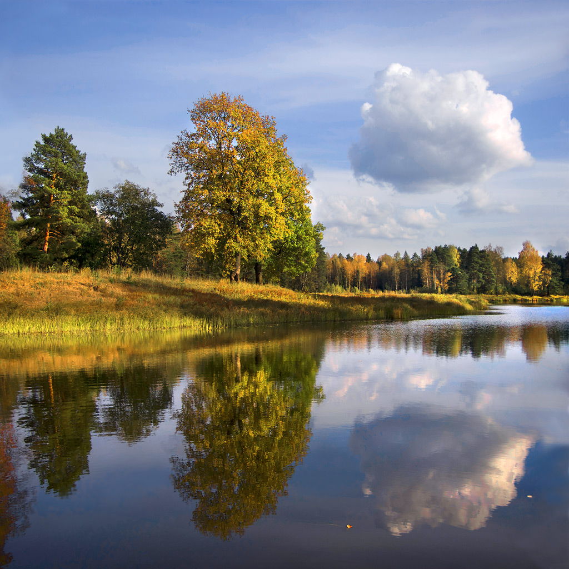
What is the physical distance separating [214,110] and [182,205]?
26.9 ft

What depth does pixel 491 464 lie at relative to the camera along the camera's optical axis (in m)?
5.03

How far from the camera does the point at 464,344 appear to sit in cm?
1731

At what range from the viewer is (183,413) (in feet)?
23.4

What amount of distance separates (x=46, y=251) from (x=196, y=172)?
56.0 ft

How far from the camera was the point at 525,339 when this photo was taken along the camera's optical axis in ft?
62.1

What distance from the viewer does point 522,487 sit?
4457 millimetres

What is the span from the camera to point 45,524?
12.4ft

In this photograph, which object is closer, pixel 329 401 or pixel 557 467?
pixel 557 467

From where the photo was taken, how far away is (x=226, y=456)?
16.9 ft

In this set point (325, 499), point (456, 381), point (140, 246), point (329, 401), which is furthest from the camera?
point (140, 246)

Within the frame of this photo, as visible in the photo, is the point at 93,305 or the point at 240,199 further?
the point at 240,199

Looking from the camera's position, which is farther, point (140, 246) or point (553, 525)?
point (140, 246)

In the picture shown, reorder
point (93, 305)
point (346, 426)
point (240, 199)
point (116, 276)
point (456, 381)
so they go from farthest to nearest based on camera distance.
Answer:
1. point (240, 199)
2. point (116, 276)
3. point (93, 305)
4. point (456, 381)
5. point (346, 426)

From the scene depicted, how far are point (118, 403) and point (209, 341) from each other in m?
9.86

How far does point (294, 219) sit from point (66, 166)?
22.8m

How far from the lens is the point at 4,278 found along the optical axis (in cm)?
2361

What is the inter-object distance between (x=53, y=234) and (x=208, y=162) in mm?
18097

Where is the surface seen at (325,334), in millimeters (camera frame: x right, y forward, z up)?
(2097, 21422, -2553)

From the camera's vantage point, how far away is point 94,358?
1310cm

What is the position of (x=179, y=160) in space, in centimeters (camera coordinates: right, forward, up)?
(-875, 3488, 1033)

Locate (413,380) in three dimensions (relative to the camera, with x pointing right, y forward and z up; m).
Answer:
(3.08, 10.00, -2.30)

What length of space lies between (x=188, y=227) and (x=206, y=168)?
17.0ft
